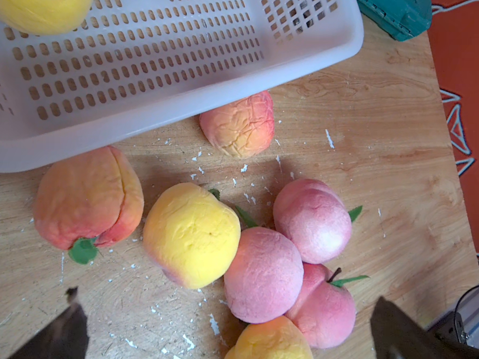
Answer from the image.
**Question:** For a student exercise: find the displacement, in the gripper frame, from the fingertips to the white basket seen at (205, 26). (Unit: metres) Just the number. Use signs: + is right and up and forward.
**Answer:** -0.015, 0.078, 0.279

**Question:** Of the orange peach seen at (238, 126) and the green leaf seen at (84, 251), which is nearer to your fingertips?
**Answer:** green leaf

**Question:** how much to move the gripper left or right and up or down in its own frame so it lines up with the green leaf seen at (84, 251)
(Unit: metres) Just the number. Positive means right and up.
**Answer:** -0.094, -0.048

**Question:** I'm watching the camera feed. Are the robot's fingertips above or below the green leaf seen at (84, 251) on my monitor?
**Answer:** below

